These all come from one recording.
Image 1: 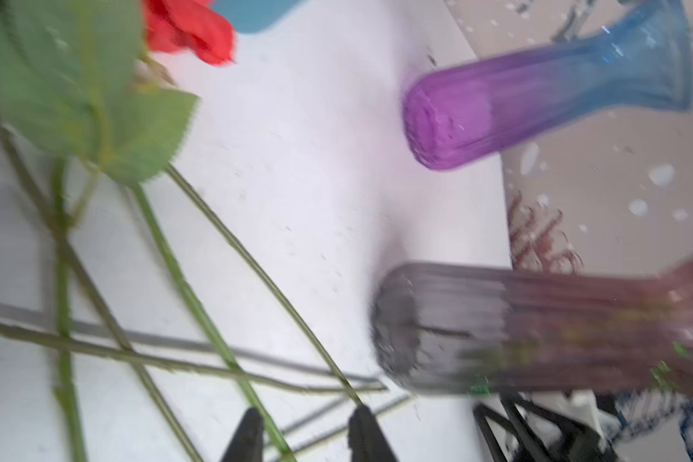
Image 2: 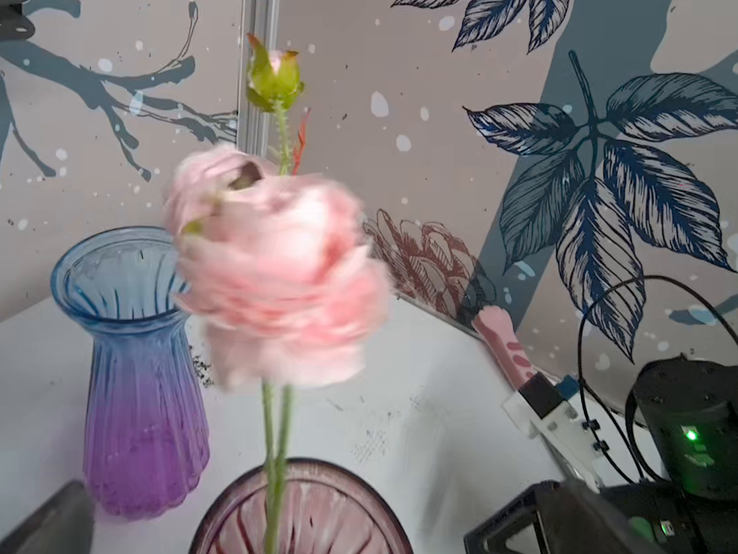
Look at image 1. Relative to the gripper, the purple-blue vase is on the right.
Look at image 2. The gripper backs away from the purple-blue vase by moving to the right.
